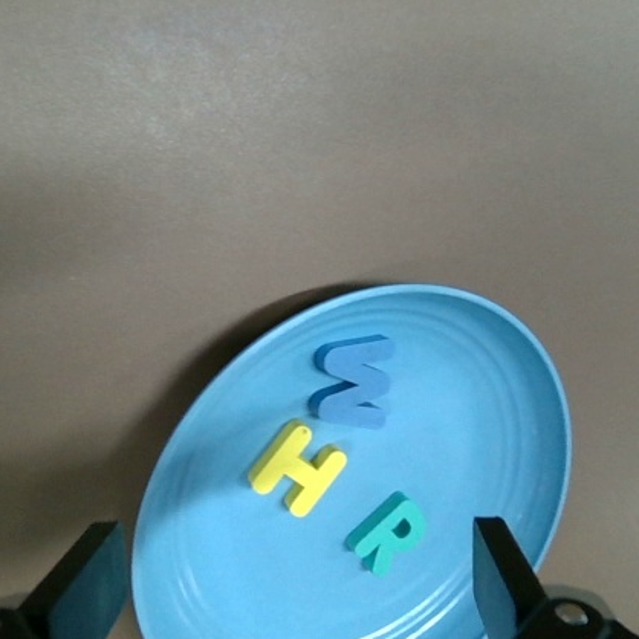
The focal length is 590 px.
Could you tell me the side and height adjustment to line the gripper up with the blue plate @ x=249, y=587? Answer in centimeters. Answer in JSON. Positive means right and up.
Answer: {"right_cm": -2.5, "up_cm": -6.3}
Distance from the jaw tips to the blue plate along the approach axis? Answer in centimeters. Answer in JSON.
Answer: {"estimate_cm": 7.3}
